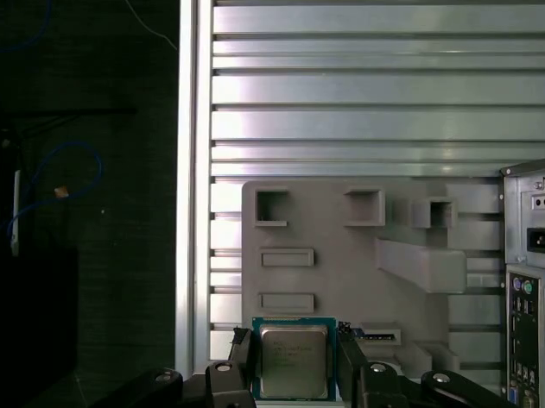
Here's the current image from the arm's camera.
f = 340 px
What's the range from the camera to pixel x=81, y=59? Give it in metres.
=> 1.258 metres
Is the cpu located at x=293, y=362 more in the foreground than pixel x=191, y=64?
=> yes
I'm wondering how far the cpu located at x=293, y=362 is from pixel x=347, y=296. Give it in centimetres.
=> 23.0 centimetres
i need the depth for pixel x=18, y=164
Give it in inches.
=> 43.4 inches
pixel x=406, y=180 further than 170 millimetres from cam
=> yes
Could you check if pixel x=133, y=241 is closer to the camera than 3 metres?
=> yes
